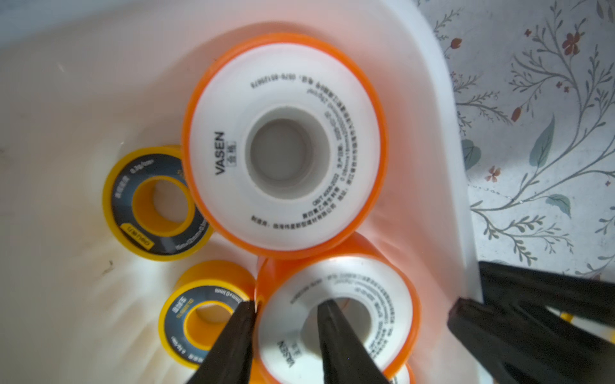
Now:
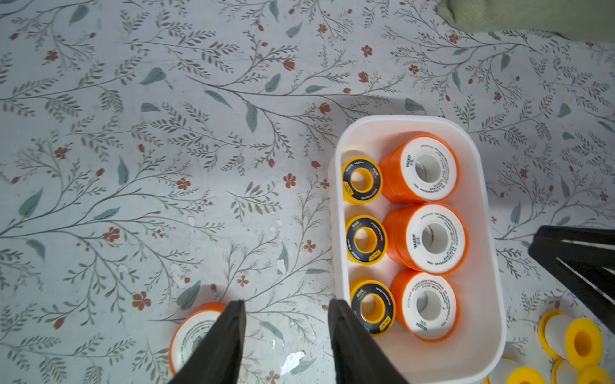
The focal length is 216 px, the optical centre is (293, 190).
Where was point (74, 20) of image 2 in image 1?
out of view
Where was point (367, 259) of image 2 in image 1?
hidden
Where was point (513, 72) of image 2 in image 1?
out of view
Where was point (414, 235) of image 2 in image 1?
[283, 343]
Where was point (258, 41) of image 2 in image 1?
out of view
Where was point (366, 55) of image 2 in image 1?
out of view
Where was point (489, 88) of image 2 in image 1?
out of view
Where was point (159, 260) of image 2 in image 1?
out of view
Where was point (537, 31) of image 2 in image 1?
out of view
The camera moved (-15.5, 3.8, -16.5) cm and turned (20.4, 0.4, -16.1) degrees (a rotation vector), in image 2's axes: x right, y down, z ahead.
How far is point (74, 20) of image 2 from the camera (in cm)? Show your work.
In image 1: out of view, so can't triangulate
Estimated depth ≈ 26.5 cm
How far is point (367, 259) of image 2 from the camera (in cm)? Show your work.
In image 1: hidden, so can't triangulate
Estimated depth ≈ 24.8 cm
